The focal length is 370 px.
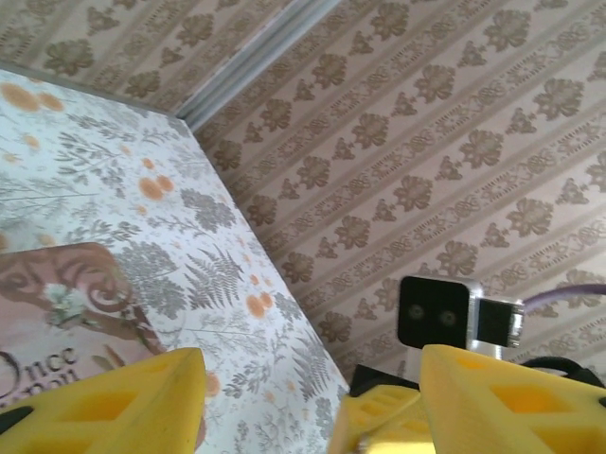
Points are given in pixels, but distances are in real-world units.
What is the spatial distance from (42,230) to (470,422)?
41.1 cm

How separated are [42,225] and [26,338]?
187 millimetres

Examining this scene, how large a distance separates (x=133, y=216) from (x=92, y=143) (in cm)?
11.6

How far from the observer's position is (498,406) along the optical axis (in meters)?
0.062

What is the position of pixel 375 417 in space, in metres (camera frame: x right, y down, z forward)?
(0.028, 0.077, 0.148)

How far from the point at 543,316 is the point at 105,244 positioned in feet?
2.223

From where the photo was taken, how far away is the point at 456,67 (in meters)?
0.630

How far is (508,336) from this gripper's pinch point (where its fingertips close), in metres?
0.147

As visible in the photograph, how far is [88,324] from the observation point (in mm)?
250

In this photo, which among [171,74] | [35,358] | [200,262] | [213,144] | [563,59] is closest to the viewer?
[35,358]

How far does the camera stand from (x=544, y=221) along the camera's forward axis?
608 millimetres

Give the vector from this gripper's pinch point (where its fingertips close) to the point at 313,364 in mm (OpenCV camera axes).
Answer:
(11, 201, 538)

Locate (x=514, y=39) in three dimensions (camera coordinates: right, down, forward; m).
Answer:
(0.342, -0.310, 0.599)

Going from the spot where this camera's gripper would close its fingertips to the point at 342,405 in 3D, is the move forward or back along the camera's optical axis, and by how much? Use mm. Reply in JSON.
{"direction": "forward", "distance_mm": 66}

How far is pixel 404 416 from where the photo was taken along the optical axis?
15.3 cm

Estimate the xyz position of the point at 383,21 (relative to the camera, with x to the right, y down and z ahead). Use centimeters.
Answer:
(14.0, -37.4, 66.2)

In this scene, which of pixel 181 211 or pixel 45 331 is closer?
pixel 45 331

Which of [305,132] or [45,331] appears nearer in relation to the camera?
[45,331]

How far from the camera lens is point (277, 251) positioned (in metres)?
0.767

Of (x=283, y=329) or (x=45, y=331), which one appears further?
(x=283, y=329)

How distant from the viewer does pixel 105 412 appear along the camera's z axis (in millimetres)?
73

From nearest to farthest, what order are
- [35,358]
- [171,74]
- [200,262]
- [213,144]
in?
[35,358] → [200,262] → [171,74] → [213,144]

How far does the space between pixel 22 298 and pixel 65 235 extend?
0.172 meters

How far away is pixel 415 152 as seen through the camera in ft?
2.181

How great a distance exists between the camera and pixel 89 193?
1.428 ft

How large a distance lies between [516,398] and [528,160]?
644 millimetres

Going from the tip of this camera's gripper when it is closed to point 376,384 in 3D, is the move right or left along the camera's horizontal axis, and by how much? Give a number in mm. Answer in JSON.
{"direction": "right", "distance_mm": 34}
